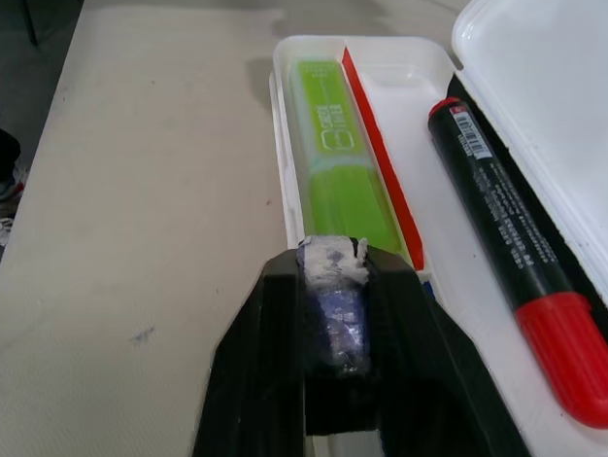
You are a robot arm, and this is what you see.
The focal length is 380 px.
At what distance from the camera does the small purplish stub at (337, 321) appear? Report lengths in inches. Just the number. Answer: 2.9
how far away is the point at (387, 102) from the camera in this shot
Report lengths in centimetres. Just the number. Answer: 19.3
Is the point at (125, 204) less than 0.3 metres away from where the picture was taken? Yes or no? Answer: Yes
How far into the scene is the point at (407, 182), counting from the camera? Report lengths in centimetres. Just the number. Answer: 16.1
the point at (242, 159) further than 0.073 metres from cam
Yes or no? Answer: Yes
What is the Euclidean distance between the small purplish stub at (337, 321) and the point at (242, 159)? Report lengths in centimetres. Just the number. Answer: 11.0
